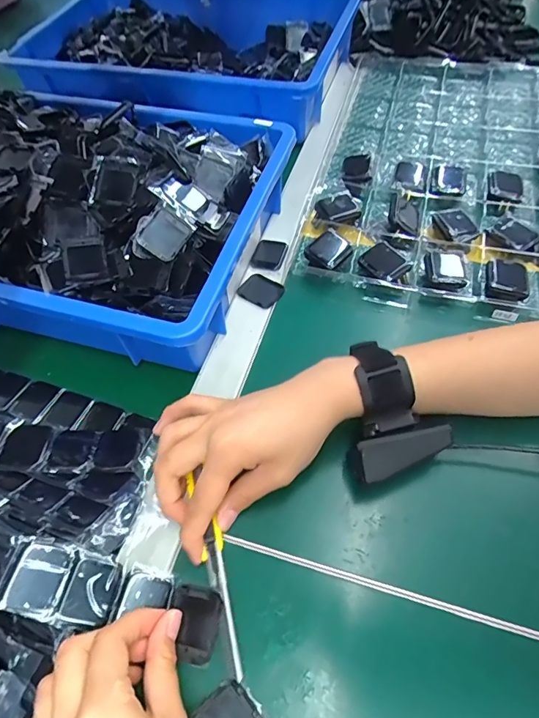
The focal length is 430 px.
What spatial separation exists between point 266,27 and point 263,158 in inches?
16.95

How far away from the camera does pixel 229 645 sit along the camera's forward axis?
25.6 cm

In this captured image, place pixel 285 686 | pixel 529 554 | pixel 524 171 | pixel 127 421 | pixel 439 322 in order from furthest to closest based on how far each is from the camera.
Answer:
pixel 524 171
pixel 439 322
pixel 127 421
pixel 529 554
pixel 285 686

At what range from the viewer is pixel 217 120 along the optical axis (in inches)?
18.83

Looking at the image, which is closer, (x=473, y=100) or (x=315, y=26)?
(x=473, y=100)

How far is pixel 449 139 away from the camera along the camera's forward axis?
1.824 ft

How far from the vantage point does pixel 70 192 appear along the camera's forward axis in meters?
0.366

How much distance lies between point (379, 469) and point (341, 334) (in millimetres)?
178

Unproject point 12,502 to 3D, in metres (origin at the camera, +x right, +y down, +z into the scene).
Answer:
(-0.177, 0.100, 0.294)

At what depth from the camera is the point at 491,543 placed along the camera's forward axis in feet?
0.934

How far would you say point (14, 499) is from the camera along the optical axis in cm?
29.7

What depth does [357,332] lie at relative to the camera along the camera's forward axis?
42.9 centimetres

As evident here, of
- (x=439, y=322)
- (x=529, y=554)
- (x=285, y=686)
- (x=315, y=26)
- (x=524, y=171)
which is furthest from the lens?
(x=315, y=26)

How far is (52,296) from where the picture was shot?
0.339m

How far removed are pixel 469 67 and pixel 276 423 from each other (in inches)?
26.01

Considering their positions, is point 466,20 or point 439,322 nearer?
point 439,322

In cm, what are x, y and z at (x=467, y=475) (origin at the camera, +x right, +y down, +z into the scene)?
(14.0, 8.3, 30.0)

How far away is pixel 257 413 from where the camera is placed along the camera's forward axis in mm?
283

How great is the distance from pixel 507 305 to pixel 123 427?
343 mm

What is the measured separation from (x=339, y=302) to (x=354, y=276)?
28 mm

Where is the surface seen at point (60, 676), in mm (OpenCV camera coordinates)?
(-109, 165, 217)

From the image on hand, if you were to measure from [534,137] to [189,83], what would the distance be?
425 mm

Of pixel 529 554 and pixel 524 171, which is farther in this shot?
pixel 524 171
